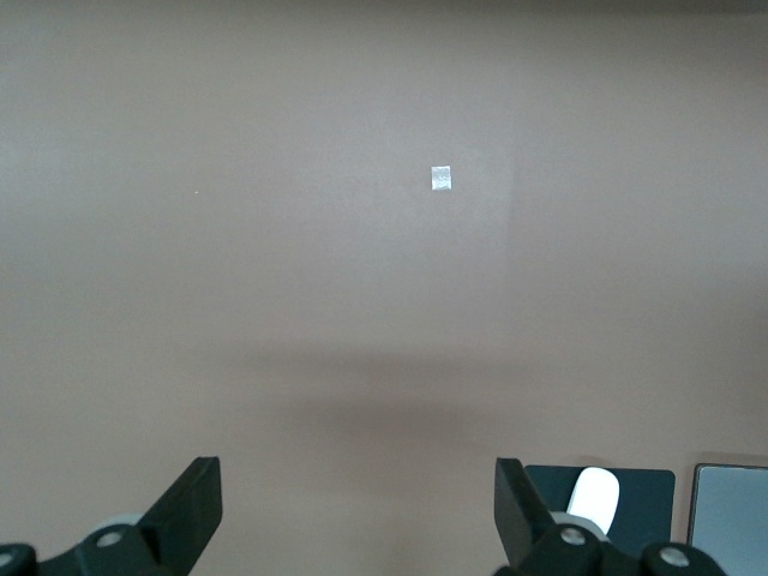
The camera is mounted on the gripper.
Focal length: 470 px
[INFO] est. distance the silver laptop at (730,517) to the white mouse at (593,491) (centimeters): 19.2
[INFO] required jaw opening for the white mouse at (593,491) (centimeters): 5.9
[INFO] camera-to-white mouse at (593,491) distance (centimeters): 61.8
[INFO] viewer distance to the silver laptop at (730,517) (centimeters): 62.4
